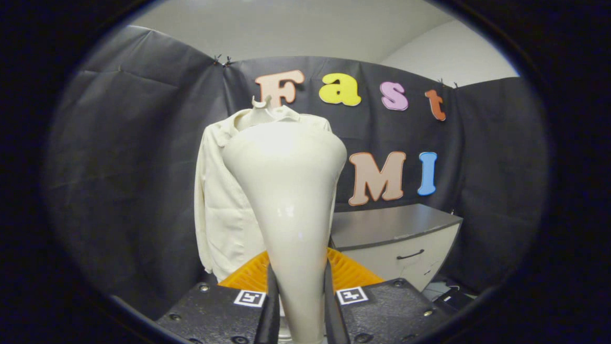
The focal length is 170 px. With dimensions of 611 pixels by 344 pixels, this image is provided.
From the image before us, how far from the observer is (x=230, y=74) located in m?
0.750

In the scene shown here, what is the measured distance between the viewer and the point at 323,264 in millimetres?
97

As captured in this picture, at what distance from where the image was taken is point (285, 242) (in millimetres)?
94

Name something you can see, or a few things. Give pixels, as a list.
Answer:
- pale hanger (259, 104)

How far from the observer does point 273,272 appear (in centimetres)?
9.4

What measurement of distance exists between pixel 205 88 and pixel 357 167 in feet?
3.010

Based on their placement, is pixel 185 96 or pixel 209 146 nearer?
pixel 209 146

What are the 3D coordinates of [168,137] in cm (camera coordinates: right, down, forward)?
(-56.5, -16.4, 51.0)

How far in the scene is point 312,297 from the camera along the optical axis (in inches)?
3.32

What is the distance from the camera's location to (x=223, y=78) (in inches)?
29.66

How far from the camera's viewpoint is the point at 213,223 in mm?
399

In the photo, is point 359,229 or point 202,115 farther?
point 202,115

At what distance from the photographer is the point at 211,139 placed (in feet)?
1.317

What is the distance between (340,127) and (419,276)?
86.1 centimetres

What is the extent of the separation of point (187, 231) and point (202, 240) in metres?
0.247

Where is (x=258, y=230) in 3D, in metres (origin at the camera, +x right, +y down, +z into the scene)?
(-0.122, 0.174, 0.405)

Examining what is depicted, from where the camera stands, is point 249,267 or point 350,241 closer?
point 249,267

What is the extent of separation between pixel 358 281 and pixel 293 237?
52mm
